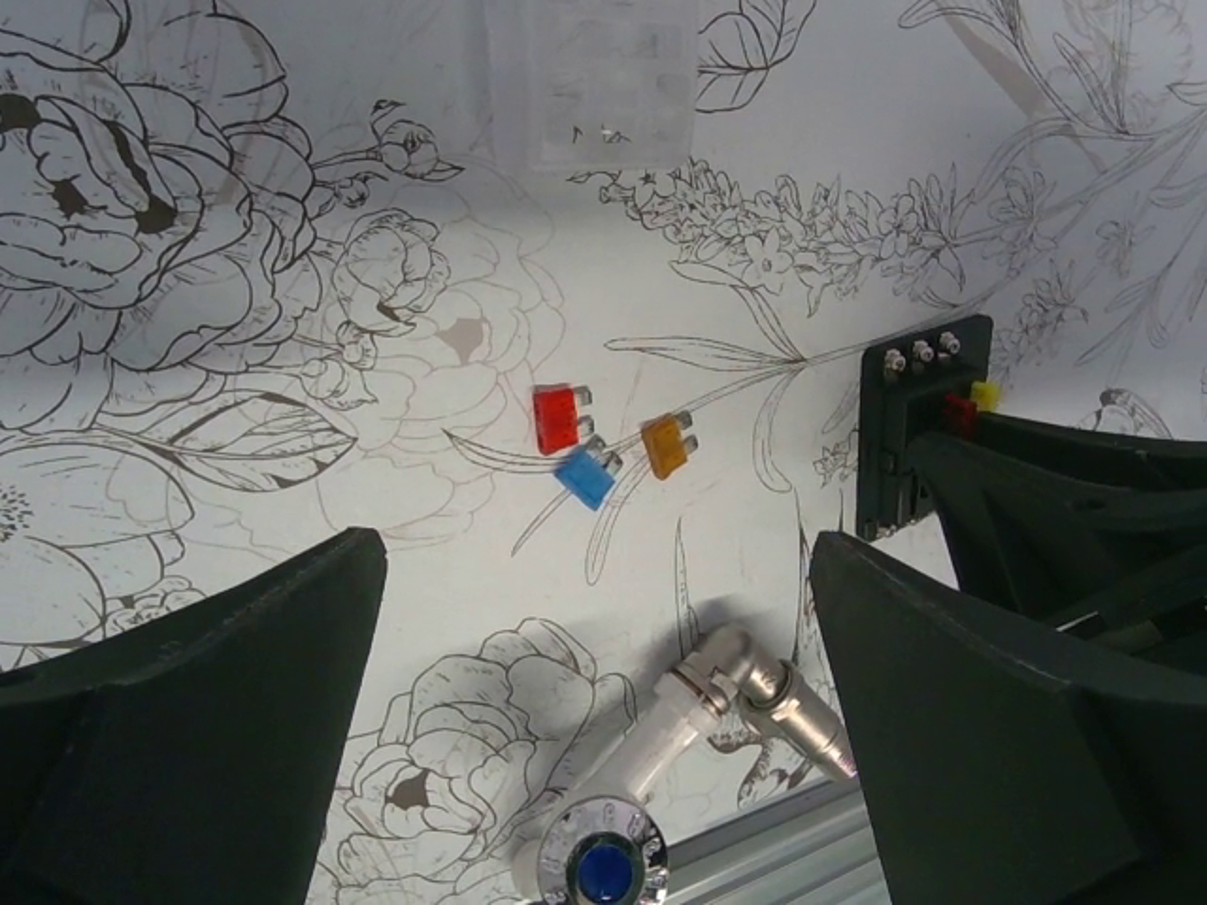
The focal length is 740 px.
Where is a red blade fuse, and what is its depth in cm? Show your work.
Pixel: (555, 404)
Endpoints: (561, 385), (565, 447)
Size in pixels = √((565 - 561)² + (447 - 385)²) = 62 px
Real size ≈ 1.9 cm
Depth = focal length · real size / size in pixels = 740 · 1.9 / 62 = 22.7 cm
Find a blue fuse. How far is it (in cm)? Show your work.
Pixel: (589, 470)
Endpoints: (572, 493), (609, 455)
Size in pixels = √((609 - 572)² + (493 - 455)²) = 53 px
Real size ≈ 1.8 cm
Depth = focal length · real size / size in pixels = 740 · 1.8 / 53 = 25.1 cm
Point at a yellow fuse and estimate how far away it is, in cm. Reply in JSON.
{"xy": [987, 394], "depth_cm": 28.7}
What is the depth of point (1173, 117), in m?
0.33
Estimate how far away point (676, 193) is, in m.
0.22
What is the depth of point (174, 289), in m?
0.17
